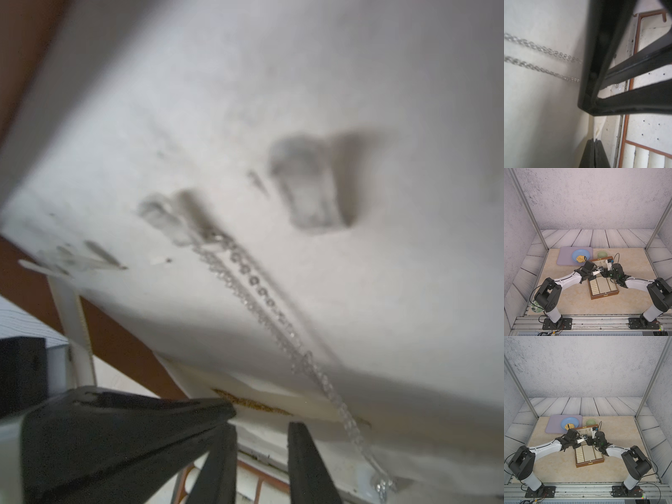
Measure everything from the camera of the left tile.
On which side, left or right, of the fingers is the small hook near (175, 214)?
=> left
